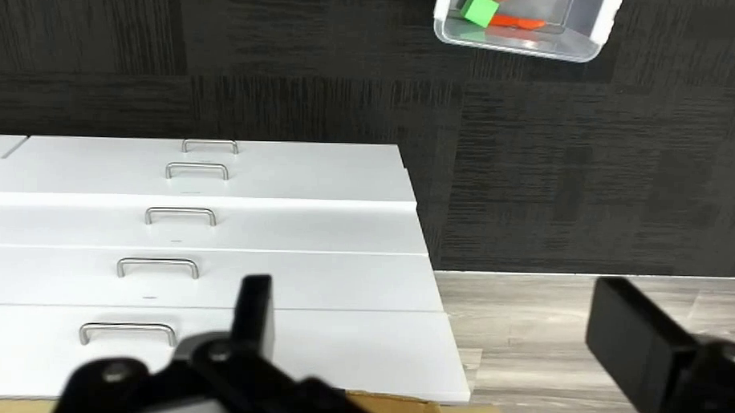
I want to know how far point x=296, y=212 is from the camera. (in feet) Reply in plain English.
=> Roughly 3.2 ft from the viewpoint.
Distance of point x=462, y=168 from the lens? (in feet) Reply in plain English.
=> It's roughly 4.7 ft from the lens.
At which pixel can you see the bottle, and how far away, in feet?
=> The camera can't see the bottle from here.
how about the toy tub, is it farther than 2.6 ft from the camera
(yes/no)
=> Yes.
